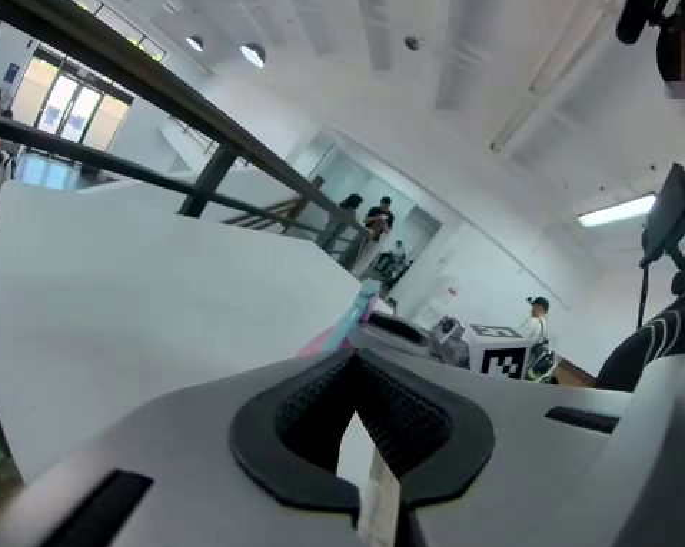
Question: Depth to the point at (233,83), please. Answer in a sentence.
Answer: Seen from the camera, the point at (233,83) lies at a depth of 16.0 feet.

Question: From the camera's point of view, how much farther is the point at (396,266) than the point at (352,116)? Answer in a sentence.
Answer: The point at (396,266) sits deeper in the scene than the point at (352,116), by 14.2 feet.

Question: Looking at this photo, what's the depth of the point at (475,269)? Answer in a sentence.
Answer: The point at (475,269) has a depth from the camera of 11.9 feet.

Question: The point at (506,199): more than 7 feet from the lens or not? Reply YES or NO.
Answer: YES

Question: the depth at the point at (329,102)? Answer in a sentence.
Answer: The estimated depth of the point at (329,102) from the camera is 13.6 feet.

